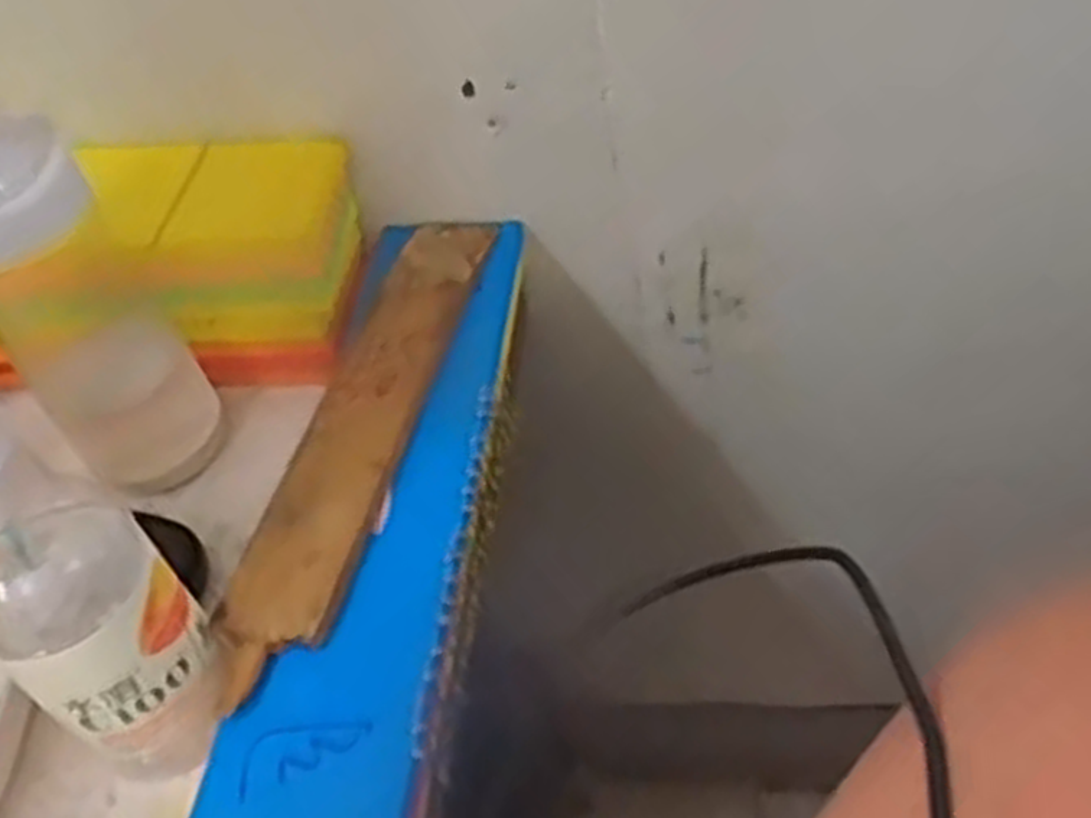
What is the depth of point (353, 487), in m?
0.492
